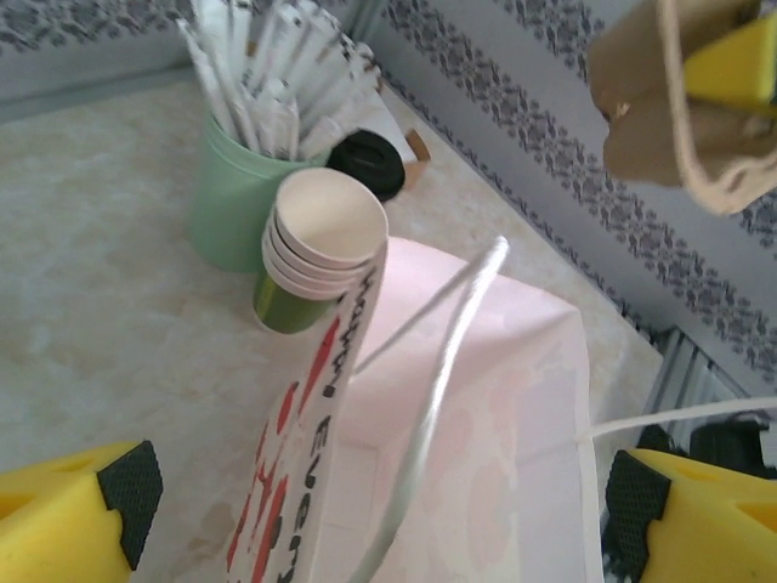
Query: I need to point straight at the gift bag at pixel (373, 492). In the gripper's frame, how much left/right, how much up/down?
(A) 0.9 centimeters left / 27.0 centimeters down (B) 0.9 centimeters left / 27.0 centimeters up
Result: A
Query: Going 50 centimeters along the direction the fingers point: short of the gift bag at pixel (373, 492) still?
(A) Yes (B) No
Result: B
